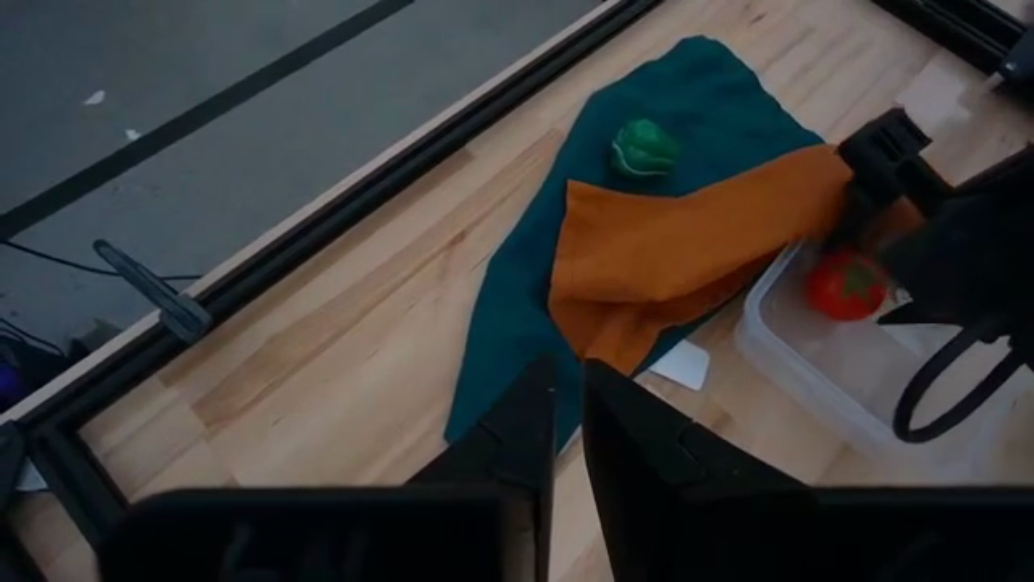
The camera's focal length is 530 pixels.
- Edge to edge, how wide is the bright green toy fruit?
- It's about 5.7 centimetres across.
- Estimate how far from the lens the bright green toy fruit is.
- About 43.4 centimetres from the camera.
